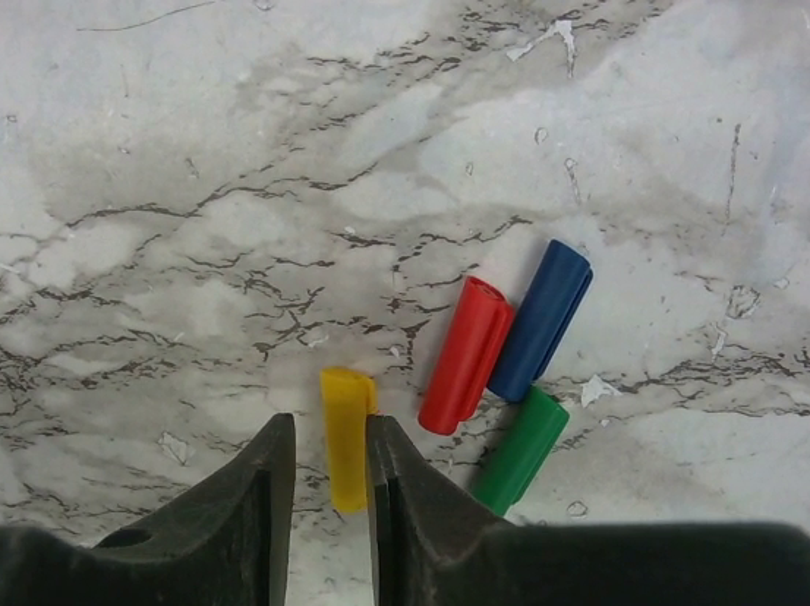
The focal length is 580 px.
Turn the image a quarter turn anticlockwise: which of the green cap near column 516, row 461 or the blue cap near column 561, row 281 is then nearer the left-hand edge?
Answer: the blue cap
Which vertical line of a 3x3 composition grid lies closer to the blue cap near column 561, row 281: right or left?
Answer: right
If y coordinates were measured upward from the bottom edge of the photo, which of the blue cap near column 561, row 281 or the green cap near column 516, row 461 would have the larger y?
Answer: the blue cap
